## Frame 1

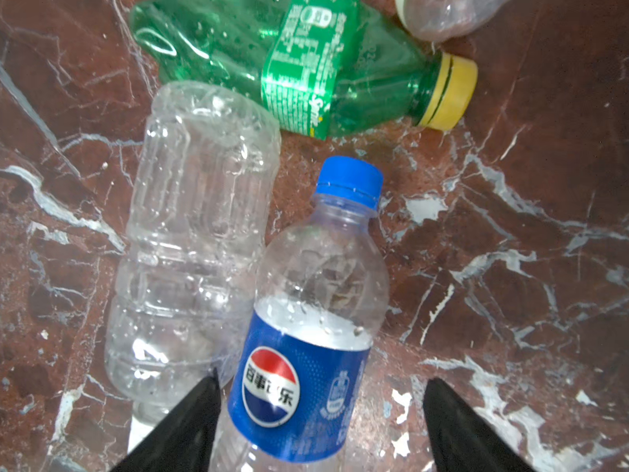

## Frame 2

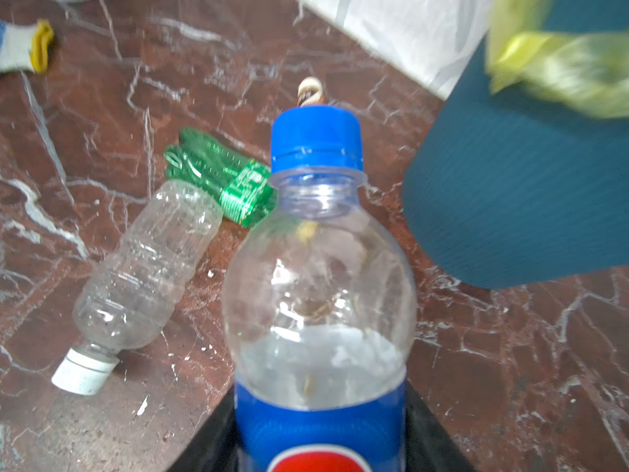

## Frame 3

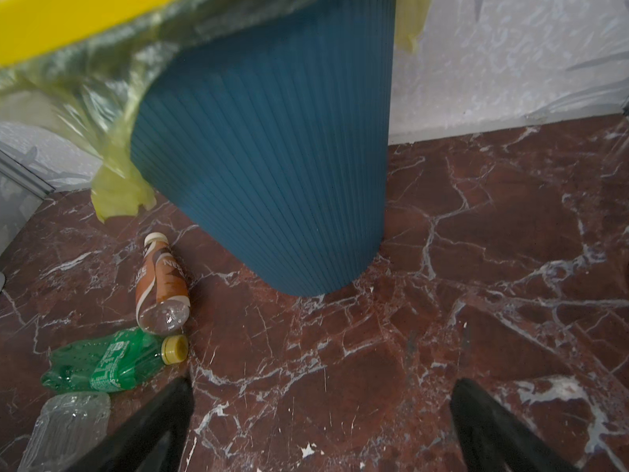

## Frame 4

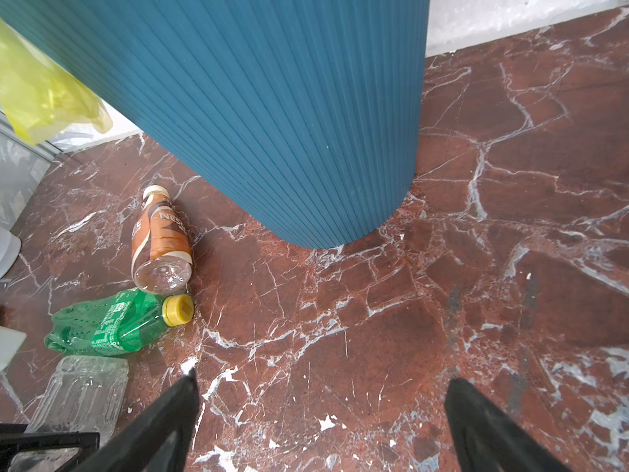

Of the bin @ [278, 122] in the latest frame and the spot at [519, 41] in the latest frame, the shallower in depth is the bin @ [278, 122] in the latest frame.
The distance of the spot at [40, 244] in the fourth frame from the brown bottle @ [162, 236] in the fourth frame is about 37.9 cm.
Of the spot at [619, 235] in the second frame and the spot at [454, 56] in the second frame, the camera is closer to the spot at [619, 235] in the second frame.
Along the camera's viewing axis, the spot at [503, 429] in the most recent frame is 6.6 cm out.
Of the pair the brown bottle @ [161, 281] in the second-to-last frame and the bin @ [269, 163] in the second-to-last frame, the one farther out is the brown bottle.
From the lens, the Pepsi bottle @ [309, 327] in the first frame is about 10.0 cm away.
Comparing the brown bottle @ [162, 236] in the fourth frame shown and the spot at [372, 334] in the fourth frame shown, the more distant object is the brown bottle @ [162, 236] in the fourth frame shown.
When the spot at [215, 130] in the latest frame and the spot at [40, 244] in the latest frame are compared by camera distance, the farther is the spot at [40, 244] in the latest frame.
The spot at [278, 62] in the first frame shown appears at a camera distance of 11.4 cm.
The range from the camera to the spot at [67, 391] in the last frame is 25.4 cm.
